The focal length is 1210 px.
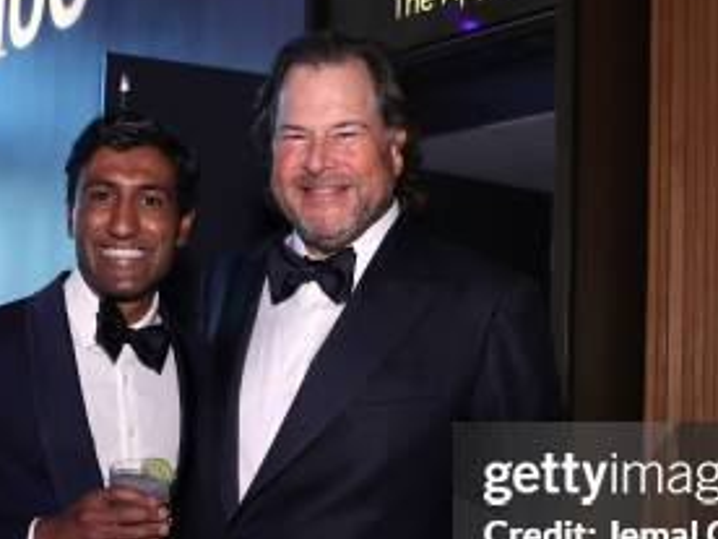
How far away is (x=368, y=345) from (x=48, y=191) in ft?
13.0

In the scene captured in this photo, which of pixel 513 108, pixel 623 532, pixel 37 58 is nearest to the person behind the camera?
pixel 623 532

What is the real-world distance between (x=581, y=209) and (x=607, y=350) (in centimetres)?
29

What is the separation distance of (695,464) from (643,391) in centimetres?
20

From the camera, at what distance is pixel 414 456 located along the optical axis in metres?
1.64

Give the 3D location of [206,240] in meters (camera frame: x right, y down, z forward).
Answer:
(-0.40, -0.07, 3.17)

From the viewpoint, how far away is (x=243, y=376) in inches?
70.7

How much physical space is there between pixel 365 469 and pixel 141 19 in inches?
133

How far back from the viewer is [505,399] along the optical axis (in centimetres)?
169

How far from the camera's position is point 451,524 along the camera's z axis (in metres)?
1.69

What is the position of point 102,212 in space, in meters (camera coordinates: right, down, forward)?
(-0.40, -0.09, 1.87)

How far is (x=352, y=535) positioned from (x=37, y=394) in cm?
52

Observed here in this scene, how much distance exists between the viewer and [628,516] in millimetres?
2286

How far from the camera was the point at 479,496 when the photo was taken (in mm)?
1755

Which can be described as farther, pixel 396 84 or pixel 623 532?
pixel 623 532

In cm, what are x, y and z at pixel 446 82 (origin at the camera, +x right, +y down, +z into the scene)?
(24, -51, 336)

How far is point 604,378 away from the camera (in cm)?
233

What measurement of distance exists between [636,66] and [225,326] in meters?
1.07

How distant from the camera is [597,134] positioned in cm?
231

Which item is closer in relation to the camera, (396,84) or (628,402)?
(396,84)

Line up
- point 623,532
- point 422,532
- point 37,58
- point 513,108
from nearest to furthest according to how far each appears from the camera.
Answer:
point 422,532
point 623,532
point 513,108
point 37,58

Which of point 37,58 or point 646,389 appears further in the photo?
point 37,58

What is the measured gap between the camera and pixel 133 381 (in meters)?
1.90
